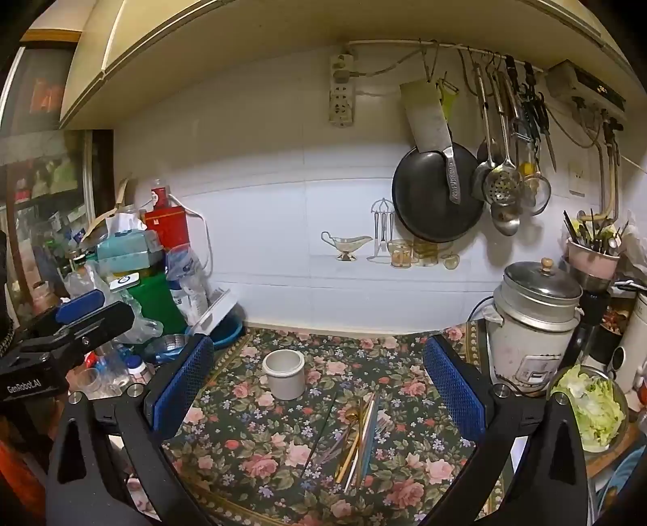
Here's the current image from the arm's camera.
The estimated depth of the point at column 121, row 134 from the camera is 701mm.
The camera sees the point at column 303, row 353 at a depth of 675mm.
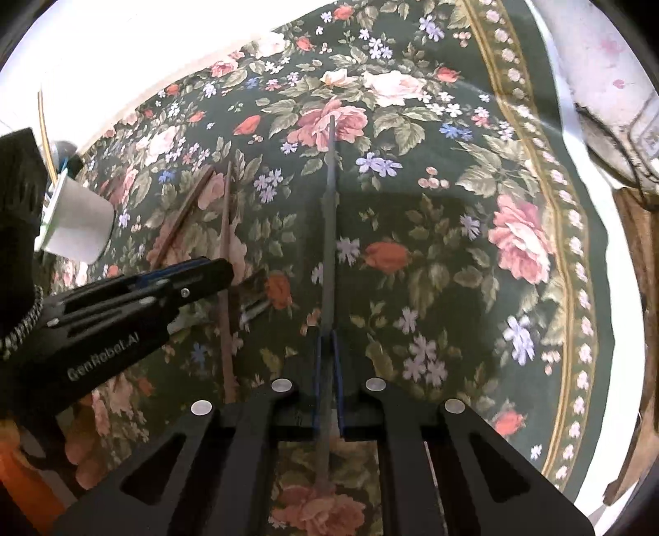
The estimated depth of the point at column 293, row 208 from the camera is 151mm.
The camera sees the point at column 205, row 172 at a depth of 191mm.
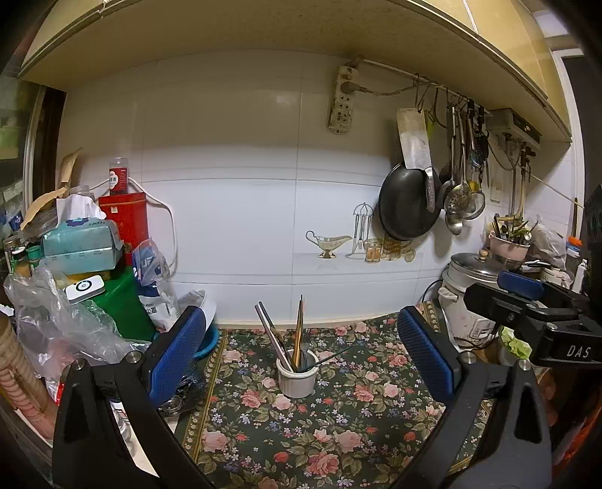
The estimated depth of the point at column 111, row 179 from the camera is 432mm.
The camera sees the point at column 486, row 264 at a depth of 554mm.
